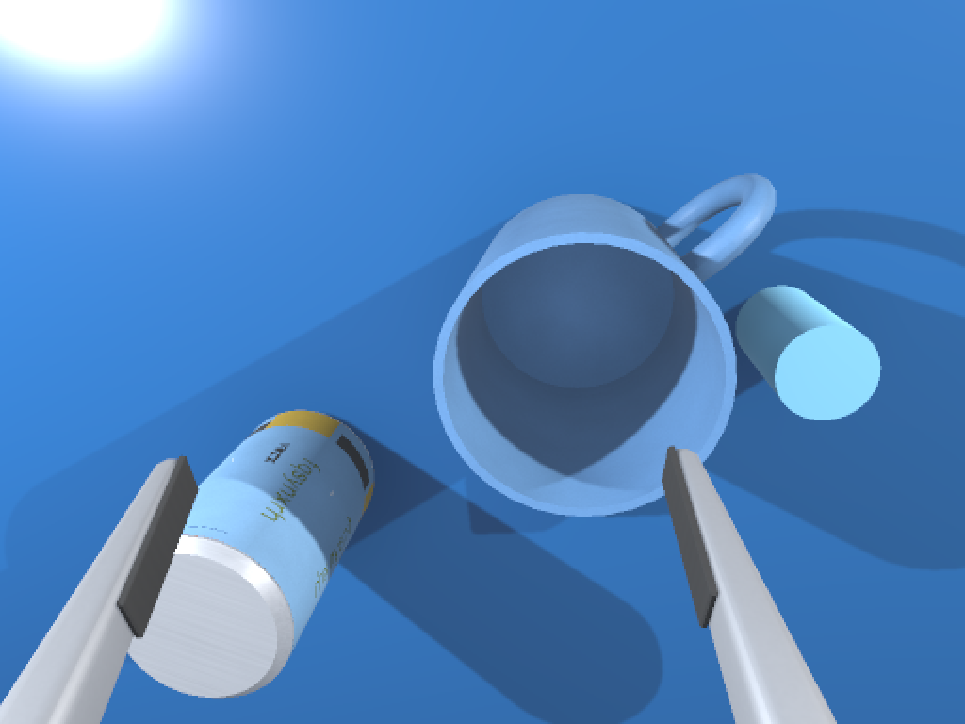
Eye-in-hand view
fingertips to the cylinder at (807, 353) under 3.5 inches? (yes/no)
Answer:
no
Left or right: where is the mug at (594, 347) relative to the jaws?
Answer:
Right.
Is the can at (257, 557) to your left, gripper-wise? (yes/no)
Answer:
yes
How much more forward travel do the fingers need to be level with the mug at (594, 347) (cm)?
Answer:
17.4 centimetres more.
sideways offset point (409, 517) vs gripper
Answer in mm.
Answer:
Just about 26 millimetres left.
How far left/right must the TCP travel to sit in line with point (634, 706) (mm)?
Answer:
Close to 90 millimetres right.
